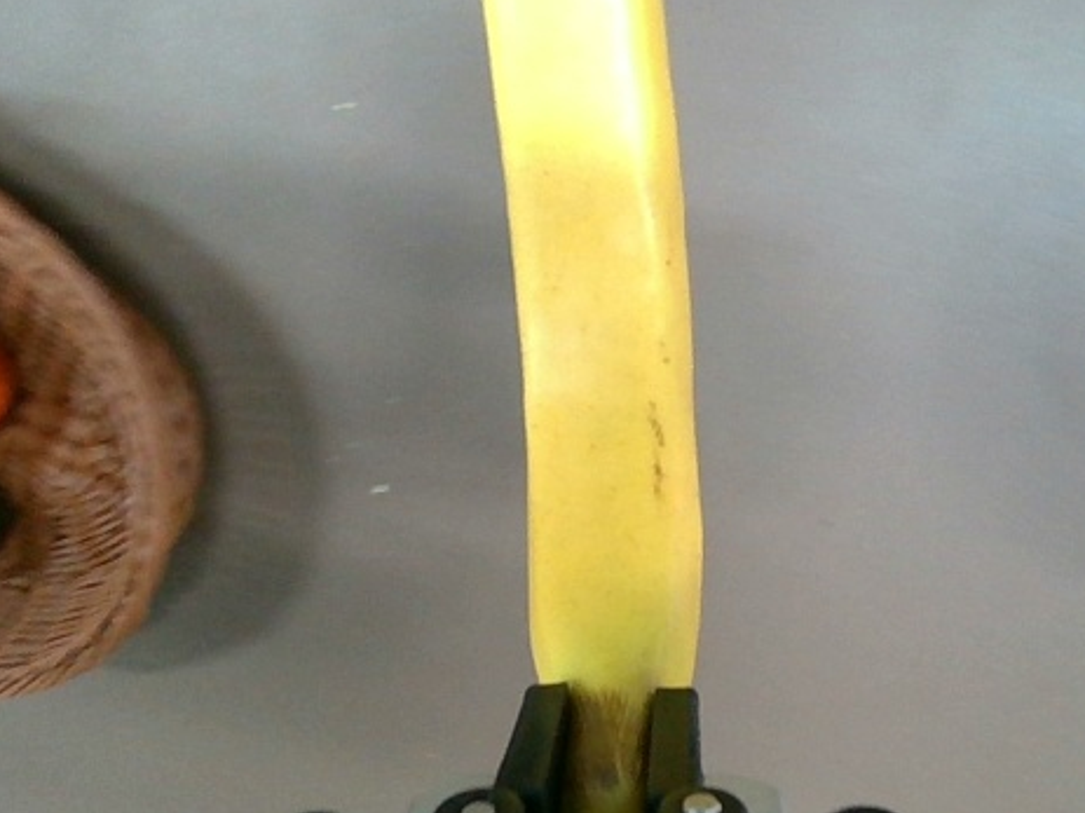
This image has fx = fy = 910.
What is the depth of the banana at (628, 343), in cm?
14.5
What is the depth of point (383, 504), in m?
0.448
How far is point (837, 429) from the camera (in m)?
0.411
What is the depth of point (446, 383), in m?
0.429
